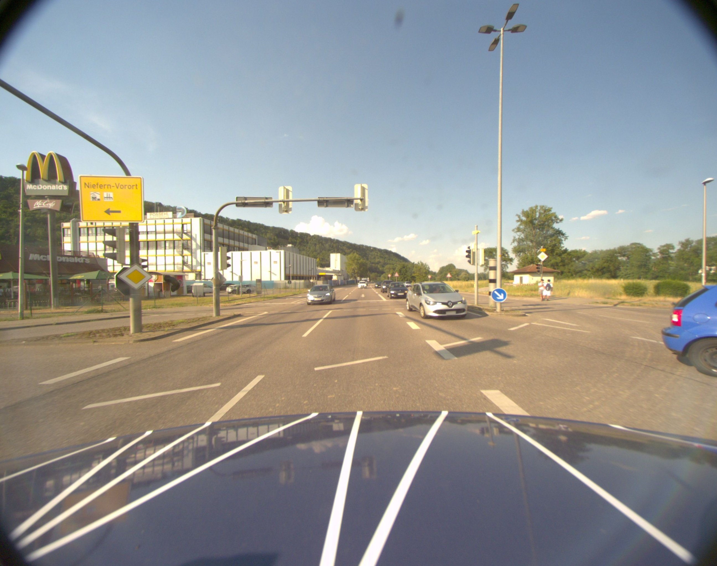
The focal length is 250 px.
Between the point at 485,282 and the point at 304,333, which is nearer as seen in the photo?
the point at 304,333

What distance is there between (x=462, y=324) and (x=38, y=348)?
1301 centimetres

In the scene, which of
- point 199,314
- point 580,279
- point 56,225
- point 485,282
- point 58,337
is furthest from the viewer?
point 485,282

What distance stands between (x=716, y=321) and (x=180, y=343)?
11.8 meters

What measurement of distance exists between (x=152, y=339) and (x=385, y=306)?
12090 mm

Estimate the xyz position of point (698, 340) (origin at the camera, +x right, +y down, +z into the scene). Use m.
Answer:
(5.01, 0.81, 3.73)

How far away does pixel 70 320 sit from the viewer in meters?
13.1

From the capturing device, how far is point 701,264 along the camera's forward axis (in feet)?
51.5

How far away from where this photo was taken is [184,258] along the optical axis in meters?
62.0

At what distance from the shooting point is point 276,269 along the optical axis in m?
60.7

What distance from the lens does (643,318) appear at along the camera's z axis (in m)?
4.24

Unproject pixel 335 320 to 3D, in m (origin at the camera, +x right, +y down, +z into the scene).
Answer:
(-1.07, 1.52, 11.08)

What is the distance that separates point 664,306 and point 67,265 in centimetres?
4649

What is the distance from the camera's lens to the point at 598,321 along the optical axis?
10270 mm

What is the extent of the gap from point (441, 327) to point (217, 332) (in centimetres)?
796

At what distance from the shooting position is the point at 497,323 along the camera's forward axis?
9.13 meters

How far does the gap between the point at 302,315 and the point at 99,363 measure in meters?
7.94

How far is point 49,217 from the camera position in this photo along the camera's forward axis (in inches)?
754

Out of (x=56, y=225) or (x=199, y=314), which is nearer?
(x=199, y=314)

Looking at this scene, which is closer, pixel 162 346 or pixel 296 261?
pixel 162 346

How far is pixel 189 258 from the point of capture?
6327 cm

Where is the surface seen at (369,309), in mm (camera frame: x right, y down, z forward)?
(604, 1405, 15212)

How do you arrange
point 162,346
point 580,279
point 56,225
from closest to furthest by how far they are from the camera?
1. point 162,346
2. point 56,225
3. point 580,279
